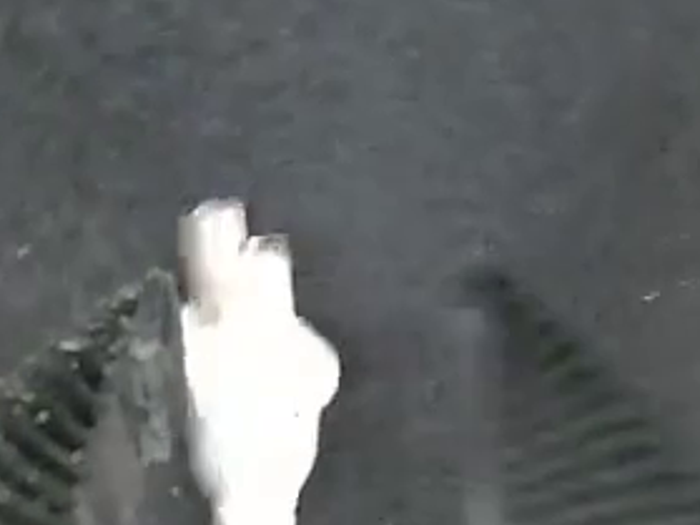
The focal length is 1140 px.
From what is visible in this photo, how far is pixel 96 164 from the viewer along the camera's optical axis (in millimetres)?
131

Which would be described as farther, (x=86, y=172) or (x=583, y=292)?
(x=583, y=292)

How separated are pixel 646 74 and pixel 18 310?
0.279ft

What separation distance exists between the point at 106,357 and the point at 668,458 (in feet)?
0.17

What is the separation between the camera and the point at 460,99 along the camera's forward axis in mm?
143

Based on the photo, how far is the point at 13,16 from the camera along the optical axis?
0.12 meters

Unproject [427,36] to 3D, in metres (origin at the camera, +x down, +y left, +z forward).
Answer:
(-0.028, -0.010, 0.138)

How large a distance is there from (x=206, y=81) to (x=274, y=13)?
11mm

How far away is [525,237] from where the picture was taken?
0.15 metres

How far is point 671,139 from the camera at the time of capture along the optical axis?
155 millimetres

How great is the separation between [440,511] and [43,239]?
7.0cm

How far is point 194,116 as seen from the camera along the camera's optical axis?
133mm

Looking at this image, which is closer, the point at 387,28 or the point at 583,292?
the point at 387,28

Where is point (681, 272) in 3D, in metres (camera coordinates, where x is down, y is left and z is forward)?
(0.001, -0.046, 0.164)

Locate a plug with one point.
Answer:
(252,403)

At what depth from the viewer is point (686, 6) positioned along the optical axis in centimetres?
14.7

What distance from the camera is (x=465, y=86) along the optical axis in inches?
5.60

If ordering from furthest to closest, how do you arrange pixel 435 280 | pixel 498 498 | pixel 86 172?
pixel 435 280 → pixel 86 172 → pixel 498 498
